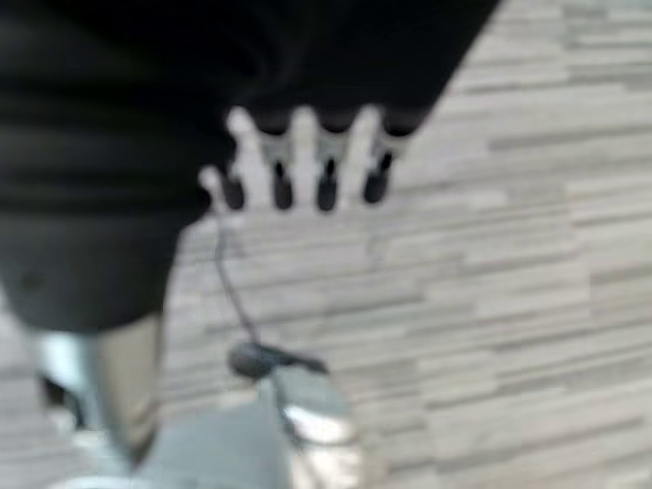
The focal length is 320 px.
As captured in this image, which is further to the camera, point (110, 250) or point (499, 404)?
point (499, 404)

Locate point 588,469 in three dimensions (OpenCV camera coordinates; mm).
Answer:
(568, 431, 652)

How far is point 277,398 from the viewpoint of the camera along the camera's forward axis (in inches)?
12.56

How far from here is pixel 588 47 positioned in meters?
0.686

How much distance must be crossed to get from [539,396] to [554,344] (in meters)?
0.109

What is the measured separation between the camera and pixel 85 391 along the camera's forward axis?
0.091 m

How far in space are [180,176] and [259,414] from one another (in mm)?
273

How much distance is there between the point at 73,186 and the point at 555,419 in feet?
2.840

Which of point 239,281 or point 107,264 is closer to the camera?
point 107,264

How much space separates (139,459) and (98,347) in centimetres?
8.4

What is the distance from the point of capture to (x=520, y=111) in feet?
2.176

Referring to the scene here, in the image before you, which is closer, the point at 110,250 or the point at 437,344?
the point at 110,250

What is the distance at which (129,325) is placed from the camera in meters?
0.084

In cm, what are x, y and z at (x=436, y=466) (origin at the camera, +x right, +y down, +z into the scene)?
(23.9, 39.6, 61.9)

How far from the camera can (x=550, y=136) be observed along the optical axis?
0.669 m

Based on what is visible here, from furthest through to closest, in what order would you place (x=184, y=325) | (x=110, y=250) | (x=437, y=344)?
1. (x=437, y=344)
2. (x=184, y=325)
3. (x=110, y=250)

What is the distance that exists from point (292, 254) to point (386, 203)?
0.209 m

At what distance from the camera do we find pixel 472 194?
645 mm

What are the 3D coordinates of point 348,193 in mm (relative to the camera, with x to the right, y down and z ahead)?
(71, -130, 617)

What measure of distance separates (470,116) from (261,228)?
479mm

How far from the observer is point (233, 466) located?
0.719ft

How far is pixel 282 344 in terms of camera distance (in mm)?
590

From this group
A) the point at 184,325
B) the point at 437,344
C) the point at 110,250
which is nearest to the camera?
the point at 110,250
